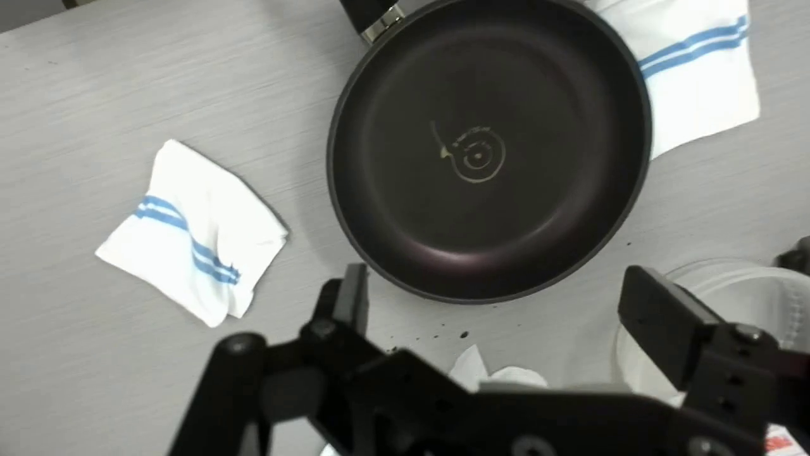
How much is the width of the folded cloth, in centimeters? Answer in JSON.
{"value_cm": 14.0}
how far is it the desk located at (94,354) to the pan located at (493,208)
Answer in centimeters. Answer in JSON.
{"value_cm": 50.6}
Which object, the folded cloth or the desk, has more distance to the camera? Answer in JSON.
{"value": "desk"}
